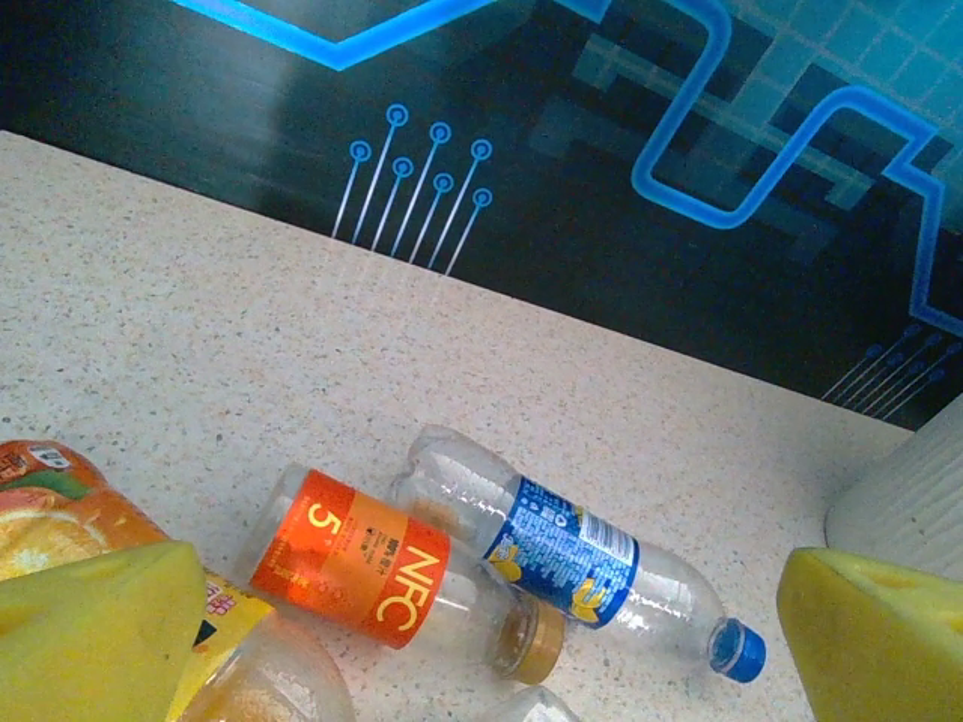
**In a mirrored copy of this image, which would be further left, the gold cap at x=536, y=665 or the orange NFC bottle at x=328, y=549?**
the gold cap

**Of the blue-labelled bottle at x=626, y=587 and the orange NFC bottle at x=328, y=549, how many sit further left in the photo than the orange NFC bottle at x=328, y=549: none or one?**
none

